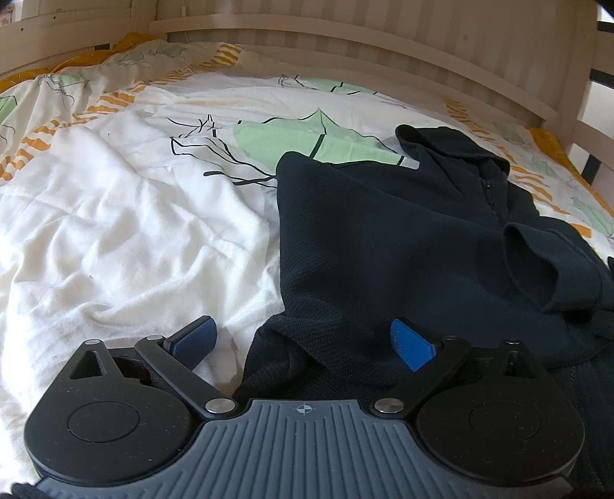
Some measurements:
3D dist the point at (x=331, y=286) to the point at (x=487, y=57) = 122 cm
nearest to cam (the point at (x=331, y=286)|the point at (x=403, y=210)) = The point at (x=331, y=286)
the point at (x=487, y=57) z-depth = 74 cm
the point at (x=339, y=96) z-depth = 46 cm
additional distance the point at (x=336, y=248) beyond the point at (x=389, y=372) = 4 cm
